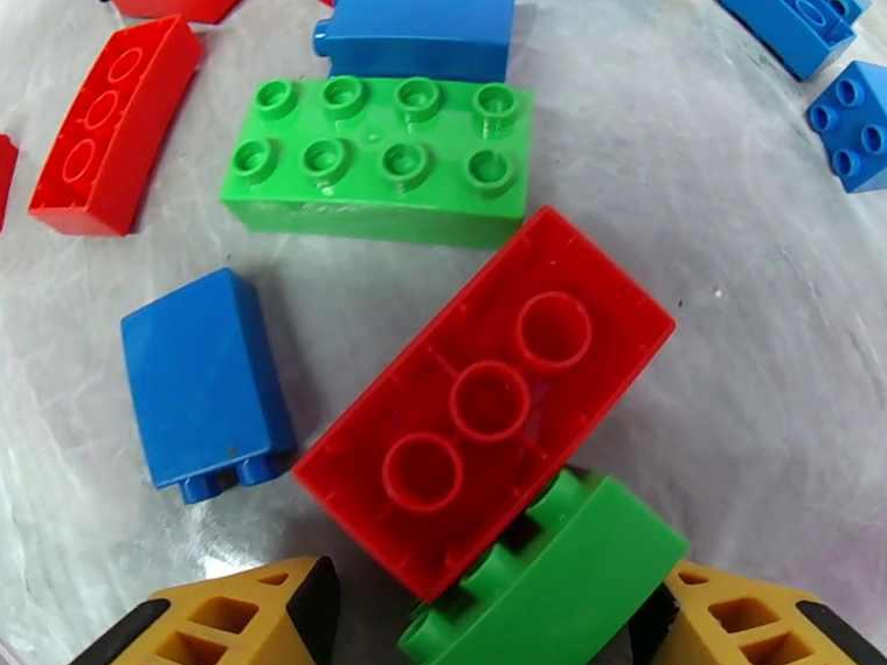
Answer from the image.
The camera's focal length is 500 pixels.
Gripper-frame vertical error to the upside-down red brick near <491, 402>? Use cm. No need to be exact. In the end effector's frame, the vertical correction needed to align with the upside-down red brick near <491, 402> is 4 cm up.
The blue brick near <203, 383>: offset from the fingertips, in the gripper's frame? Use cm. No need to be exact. Measured from the fingertips in the end effector's frame, the blue brick near <203, 383> lies 6 cm to the left, 4 cm up and 1 cm forward.
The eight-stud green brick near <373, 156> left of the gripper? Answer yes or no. yes
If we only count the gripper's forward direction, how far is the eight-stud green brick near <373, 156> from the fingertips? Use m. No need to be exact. 0.04 m ahead.
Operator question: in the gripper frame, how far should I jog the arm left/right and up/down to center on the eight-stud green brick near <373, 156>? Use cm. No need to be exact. Shift 2 cm to the left and 7 cm up.
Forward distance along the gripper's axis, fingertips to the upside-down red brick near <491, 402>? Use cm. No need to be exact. 1 cm in the pointing direction.
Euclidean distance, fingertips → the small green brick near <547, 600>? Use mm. Approximately 29 mm.
